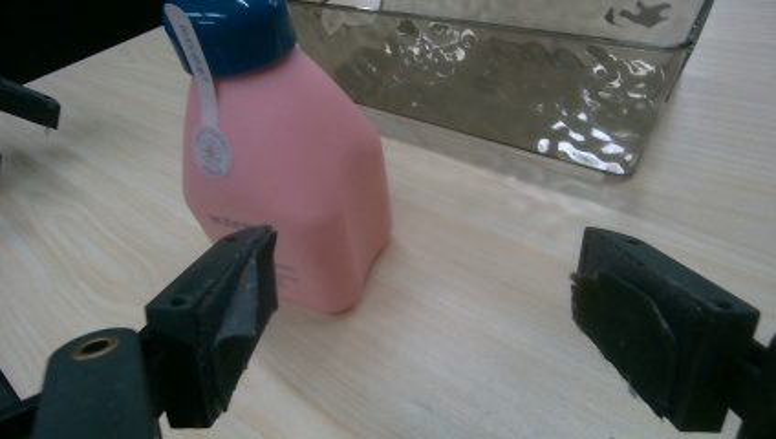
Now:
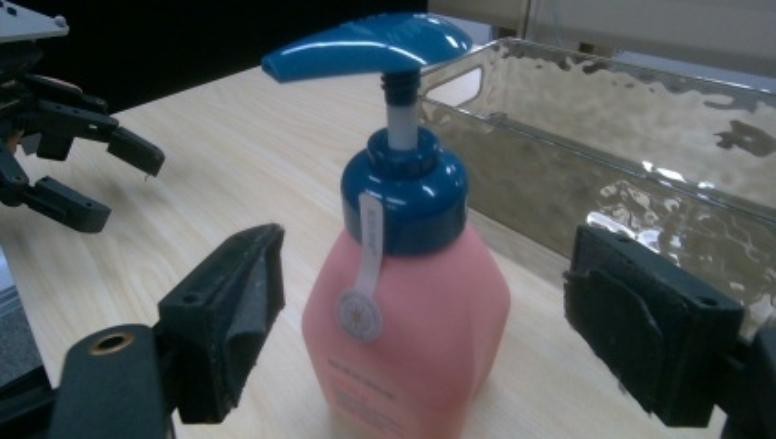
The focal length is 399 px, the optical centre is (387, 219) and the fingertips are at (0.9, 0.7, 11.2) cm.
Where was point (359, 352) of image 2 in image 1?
[224, 189]
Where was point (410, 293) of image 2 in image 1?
[250, 115]
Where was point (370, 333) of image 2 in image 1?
[225, 164]
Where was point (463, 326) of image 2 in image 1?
[312, 147]
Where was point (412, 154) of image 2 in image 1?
out of view
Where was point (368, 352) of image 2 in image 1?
[229, 184]
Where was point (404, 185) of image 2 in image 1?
[217, 1]
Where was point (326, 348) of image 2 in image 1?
[203, 202]
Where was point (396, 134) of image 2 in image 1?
out of view
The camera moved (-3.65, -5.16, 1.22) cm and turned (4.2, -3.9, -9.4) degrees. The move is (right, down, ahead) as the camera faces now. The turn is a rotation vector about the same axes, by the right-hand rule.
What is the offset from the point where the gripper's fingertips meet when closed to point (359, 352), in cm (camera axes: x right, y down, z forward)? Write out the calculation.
In image 1: (224, 189)
Lens distortion: small
With the camera's turn undone = (224, 189) rotated by (-4.2, 3.9, 9.4) degrees = (260, 195)
Shift in y = 195 − 352 = -157 px
Pixels from centre = 195 − 219 = -24 px
Depth = (focal length × move down − pixels from centre × move ahead) / shift = (399 × (-5.16) − (-24) × 1.22) / (-157) = (-2058.84 − (-29.28)) / (-157) = -2029.56 / (-157) = 12.9 cm
Right of the camera = (x − centre x) × depth / focal length = (359 − 387) × 12.9 / 399 = -0.9 cm
Down from the camera = (y − centre y) × depth / focal length = (352 − 219) × 12.9 / 399 = 4.3 cm
Offset = (right, down, depth) − fingertips = (-0.9, 4.3, 12.9) − (0.9, 0.7, 11.2) = (-1.8, 3.6, 1.7) cm
Would closing now pinch that exact spot? no
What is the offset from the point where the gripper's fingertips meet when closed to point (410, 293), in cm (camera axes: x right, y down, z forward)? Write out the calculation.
In image 1: (250, 115)
Lens distortion: small
With the camera's turn undone = (250, 115) rotated by (-4.2, 3.9, 9.4) degrees = (297, 129)
Shift in y = 129 − 293 = -164 px
Pixels from centre = 129 − 219 = -90 px
Depth = (focal length × move down − pixels from centre × move ahead) / shift = (399 × (-5.16) − (-90) × 1.22) / (-164) = (-2058.84 − (-109.8)) / (-164) = -1949.04 / (-164) = 11.9 cm
Right of the camera = (x − centre x) × depth / focal length = (410 − 387) × 11.9 / 399 = 0.7 cm
Down from the camera = (y − centre y) × depth / focal length = (293 − 219) × 11.9 / 399 = 2.2 cm
Offset = (right, down, depth) − fingertips = (0.7, 2.2, 11.9) − (0.9, 0.7, 11.2) = (-0.2, 1.5, 0.7) cm
Would closing now pinch that exact spot? maybe
